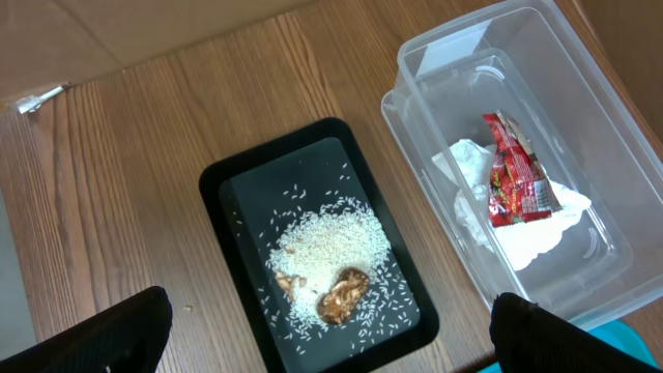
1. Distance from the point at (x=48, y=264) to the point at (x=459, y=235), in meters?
Approximately 0.491 meters.
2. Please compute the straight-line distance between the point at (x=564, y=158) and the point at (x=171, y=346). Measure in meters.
Approximately 0.529 meters.
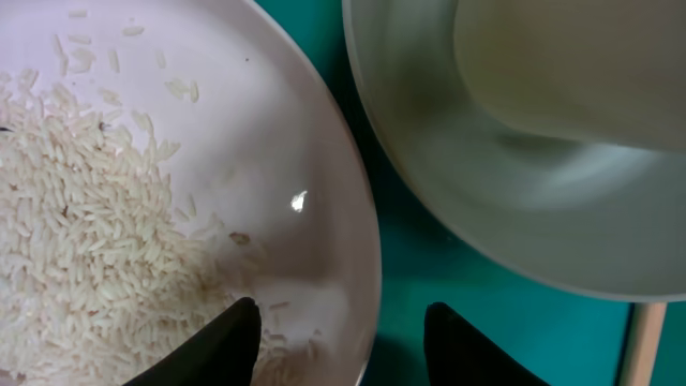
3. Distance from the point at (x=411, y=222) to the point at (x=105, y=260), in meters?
Approximately 0.100 meters.
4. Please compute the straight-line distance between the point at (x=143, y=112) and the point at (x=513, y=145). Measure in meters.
Approximately 0.118 meters.
